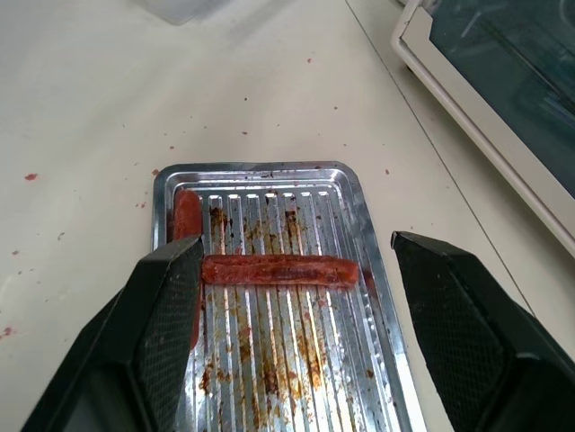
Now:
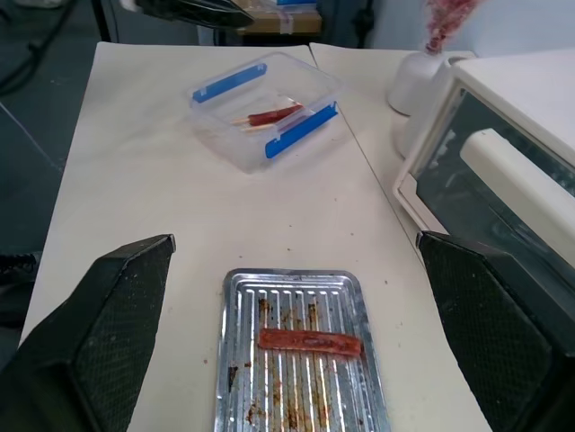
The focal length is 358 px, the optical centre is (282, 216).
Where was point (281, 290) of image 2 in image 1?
[244, 193]
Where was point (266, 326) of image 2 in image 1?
[223, 248]
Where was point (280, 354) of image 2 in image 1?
[247, 287]
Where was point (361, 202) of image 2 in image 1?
[346, 64]
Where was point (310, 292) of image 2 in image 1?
[287, 195]
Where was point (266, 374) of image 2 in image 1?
[227, 318]
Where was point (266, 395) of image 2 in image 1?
[228, 349]
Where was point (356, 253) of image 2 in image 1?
[344, 134]
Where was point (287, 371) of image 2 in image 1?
[259, 310]
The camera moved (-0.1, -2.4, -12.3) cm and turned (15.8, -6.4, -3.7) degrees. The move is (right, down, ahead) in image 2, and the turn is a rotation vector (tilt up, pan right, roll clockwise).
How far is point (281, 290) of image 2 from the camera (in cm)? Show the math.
Match in image 1: (244, 193)
Lens distortion: small
With the camera's turn undone = (244, 193) rotated by (-15.8, 6.4, 3.7) degrees = (282, 292)
Parallax in y = 292 - 290 = 2 px, too small to triangulate
Depth ≈ 35.9 cm
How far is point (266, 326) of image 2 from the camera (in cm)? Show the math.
Match in image 1: (223, 248)
Lens distortion: small
With the camera's turn undone = (223, 248) rotated by (-15.8, 6.4, 3.7) degrees = (256, 349)
Parallax in y = 349 - 326 = 23 px
Pixels from centre = 349 - 216 = 133 px
Depth = (focal length · move down - pixels from centre · move ahead) / parallax = (358 · (-2.4) - 133 · (-12.3)) / 23 = (-859.2 - (-1635.9)) / 23 = 776.7 / 23 = 33.8 cm
